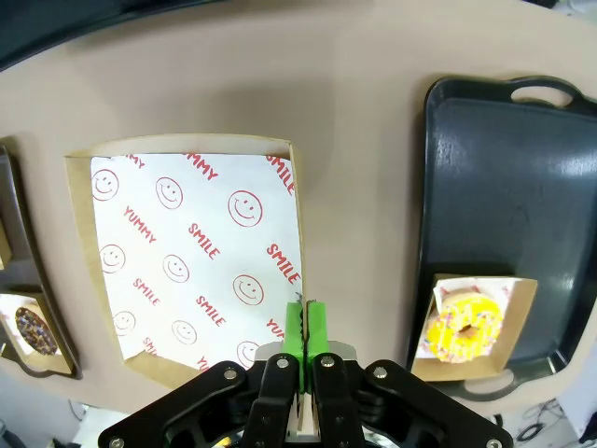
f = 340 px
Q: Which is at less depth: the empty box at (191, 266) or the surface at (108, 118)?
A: The empty box at (191, 266).
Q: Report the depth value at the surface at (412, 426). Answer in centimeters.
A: 8.2 cm.
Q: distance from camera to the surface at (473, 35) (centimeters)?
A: 26.4 cm.
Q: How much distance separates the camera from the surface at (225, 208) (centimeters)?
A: 15.2 cm.
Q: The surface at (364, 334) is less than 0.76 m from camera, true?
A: Yes.
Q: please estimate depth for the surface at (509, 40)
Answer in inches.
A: 10.3 in.
